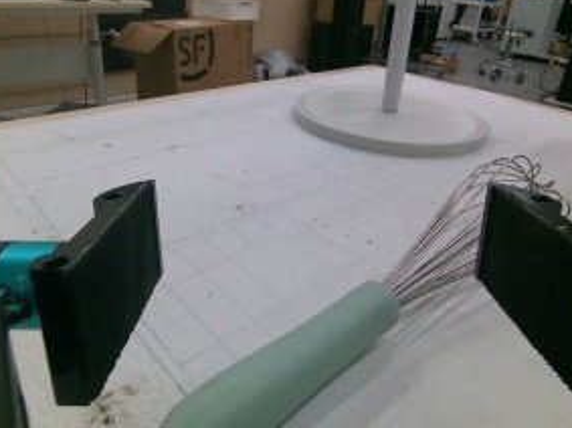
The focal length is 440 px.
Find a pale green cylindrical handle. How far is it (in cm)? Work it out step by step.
Position in the image: (249, 398)
Edges: (268, 345), (302, 400)
Size in pixels = √((302 - 268)² + (400 - 345)²) = 65 px
Actual size ≈ 2.3 cm
Distance from the camera = focal length × actual size / size in pixels = 440 × 2.3 / 65 = 15.6 cm
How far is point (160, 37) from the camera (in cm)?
177.6
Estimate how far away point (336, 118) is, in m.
0.456
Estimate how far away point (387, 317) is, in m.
0.190
